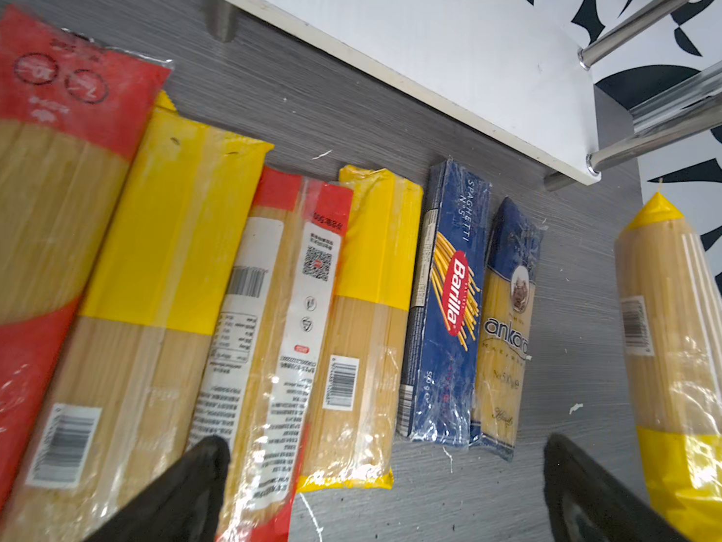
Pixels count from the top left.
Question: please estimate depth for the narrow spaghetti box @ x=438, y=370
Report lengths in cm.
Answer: 30.2 cm

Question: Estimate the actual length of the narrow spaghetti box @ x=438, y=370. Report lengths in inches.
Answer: 10.4 in

